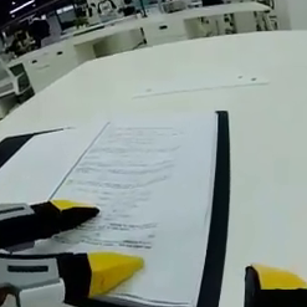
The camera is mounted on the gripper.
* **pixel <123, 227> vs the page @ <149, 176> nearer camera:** pixel <123, 227>
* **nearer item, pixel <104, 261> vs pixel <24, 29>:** pixel <104, 261>
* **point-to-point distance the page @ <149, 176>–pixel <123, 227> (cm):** 7.7
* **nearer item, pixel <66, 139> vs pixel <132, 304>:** pixel <132, 304>
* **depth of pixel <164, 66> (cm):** 71.9
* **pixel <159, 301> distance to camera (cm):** 16.2
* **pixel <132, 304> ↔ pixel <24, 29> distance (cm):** 575.8
